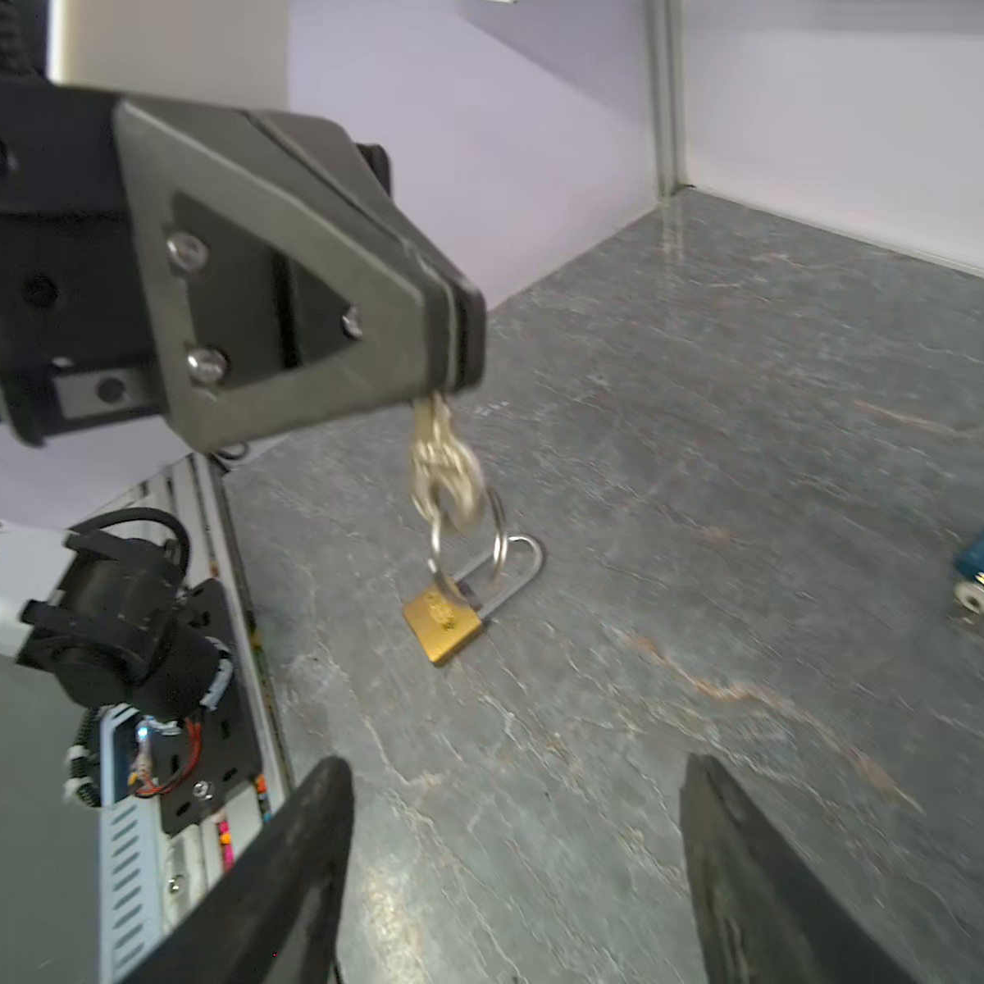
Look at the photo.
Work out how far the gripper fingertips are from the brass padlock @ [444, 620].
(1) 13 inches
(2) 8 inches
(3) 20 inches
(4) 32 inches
(1)
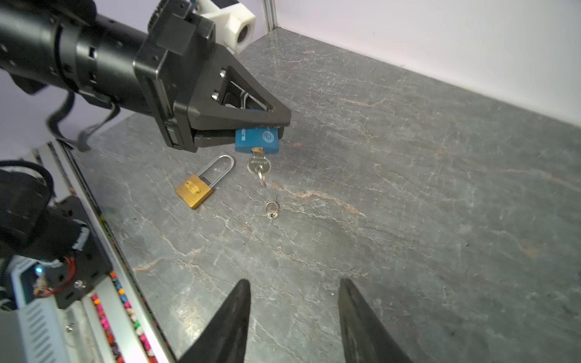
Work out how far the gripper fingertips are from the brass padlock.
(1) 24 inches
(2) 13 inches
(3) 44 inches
(2)
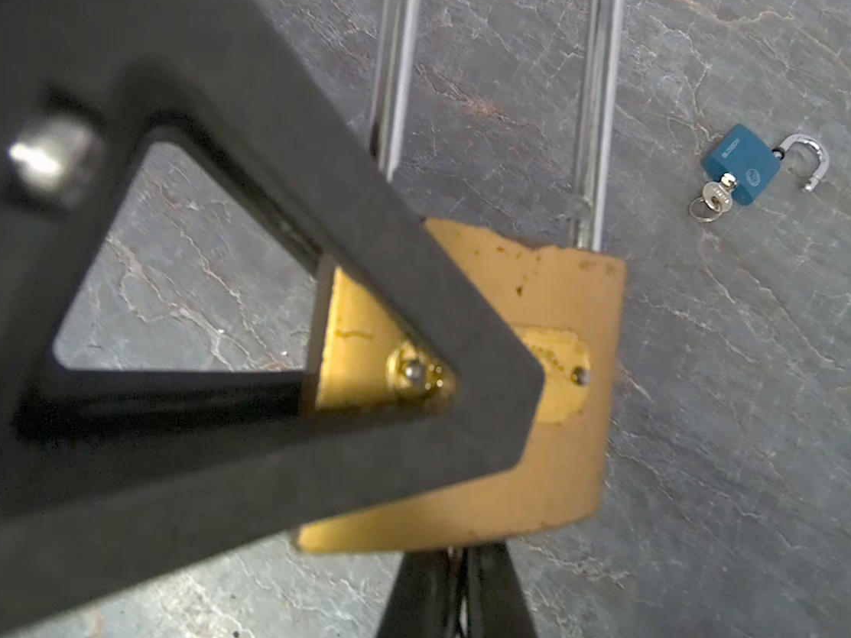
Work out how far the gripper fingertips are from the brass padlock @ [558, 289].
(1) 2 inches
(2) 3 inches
(1)
